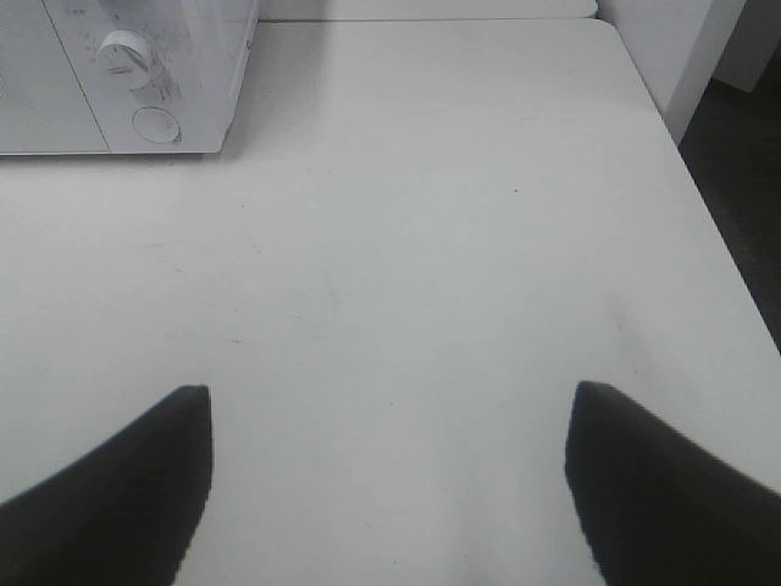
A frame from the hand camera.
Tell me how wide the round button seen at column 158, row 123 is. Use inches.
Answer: Around 1.4 inches
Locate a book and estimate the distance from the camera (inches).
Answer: Not visible
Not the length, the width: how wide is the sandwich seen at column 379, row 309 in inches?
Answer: No sandwich in view
